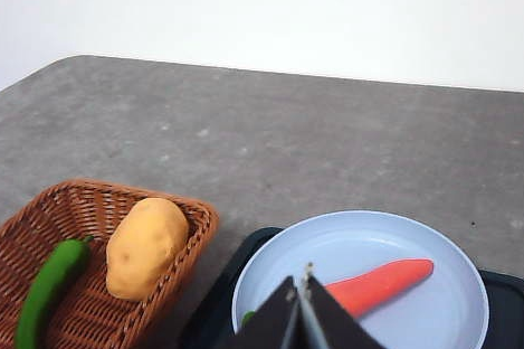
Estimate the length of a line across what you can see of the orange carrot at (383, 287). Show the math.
True size ≈ 2.8 cm
Edge pixels: (376, 268), (388, 300)
Size in pixels = √((388 - 376)² + (300 - 268)²) = 34 px
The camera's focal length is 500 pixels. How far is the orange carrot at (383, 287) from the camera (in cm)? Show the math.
Distance = focal length · true size / size in pixels = 500 · 2.8 / 34 = 41.2 cm
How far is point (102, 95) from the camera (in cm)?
82.9
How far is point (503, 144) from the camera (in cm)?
60.2
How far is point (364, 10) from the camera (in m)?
0.72
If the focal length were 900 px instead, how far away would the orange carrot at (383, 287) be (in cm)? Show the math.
Distance = focal length · true size / size in pixels = 900 · 2.8 / 34 = 74.1 cm
